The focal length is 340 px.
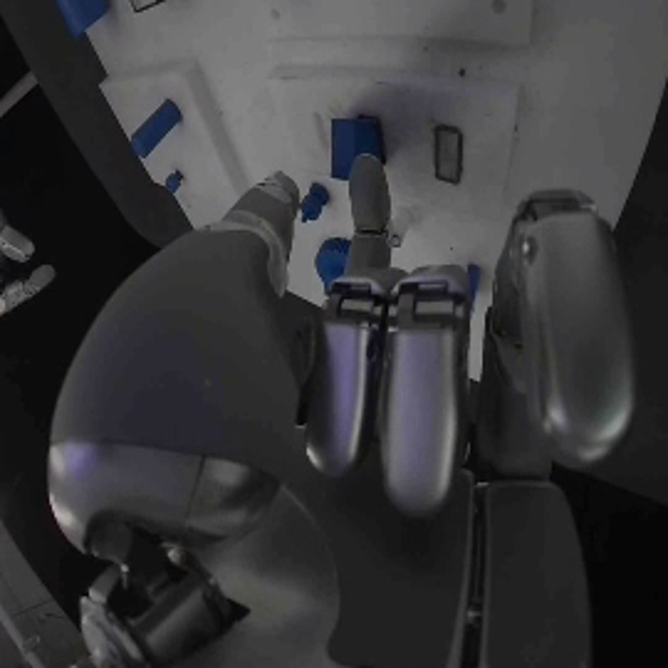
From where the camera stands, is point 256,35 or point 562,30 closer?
point 562,30

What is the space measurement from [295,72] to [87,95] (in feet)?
1.118

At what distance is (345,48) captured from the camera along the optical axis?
0.118m

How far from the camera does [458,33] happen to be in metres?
0.086

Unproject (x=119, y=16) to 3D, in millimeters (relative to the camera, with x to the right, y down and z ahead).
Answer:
(-152, -175, 156)

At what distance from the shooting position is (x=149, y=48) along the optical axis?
0.170 metres

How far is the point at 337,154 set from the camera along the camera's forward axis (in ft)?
0.451

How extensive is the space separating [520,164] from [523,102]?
0.023 metres

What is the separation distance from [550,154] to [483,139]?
2.9 centimetres

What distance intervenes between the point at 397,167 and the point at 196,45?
13.2 centimetres

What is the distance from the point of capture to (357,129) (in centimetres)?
12.8

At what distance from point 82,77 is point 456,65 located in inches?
15.76

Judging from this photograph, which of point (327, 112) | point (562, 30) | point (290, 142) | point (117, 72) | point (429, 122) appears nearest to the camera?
point (562, 30)

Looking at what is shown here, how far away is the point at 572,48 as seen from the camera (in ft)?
0.247

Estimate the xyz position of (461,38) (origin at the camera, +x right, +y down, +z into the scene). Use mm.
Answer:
(44, -74, 86)

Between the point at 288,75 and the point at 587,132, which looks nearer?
the point at 587,132

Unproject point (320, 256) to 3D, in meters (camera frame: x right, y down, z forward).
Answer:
(-0.010, -0.044, 0.231)

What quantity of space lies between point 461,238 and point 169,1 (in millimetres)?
199

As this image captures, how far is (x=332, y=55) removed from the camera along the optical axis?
12.3cm

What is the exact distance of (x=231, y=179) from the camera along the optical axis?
0.219m

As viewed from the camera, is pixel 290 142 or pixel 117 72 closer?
pixel 290 142

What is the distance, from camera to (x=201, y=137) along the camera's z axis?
195 millimetres

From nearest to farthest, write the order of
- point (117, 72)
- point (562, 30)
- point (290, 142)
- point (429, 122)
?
point (562, 30) < point (429, 122) < point (290, 142) < point (117, 72)
